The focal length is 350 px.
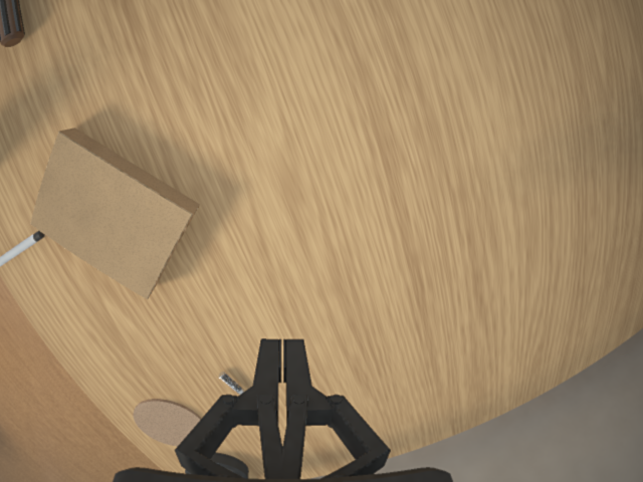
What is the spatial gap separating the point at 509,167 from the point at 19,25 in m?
0.442

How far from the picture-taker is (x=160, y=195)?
0.231 m

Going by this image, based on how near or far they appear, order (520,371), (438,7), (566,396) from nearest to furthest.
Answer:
(438,7)
(520,371)
(566,396)

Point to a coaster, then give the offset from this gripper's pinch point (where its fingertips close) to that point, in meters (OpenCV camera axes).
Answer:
(165, 420), offset (-0.166, 0.165, 0.183)

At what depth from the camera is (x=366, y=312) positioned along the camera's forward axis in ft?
1.044

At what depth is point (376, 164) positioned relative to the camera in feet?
0.869

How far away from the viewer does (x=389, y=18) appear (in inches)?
8.72

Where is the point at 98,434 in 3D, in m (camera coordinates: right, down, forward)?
(-1.199, 1.076, 1.425)

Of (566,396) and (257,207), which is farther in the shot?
(566,396)

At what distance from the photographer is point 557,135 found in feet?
0.882

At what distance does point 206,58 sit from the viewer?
0.722ft

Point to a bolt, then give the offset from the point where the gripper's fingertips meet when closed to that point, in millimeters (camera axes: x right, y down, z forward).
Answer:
(231,383), offset (-71, 92, 157)

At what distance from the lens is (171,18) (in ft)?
0.668

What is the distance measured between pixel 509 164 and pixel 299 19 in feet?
0.697

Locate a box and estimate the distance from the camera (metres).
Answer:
(111, 212), 0.230 metres

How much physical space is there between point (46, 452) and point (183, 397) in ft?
7.924

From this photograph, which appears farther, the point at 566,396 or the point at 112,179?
the point at 566,396

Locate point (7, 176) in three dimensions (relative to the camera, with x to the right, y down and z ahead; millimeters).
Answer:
(-292, -62, 227)

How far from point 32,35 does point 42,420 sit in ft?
7.231

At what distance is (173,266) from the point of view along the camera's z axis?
281 millimetres

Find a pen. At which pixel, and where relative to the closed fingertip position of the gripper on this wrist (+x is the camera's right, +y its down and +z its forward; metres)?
(19,248), offset (-0.272, -0.046, 0.077)
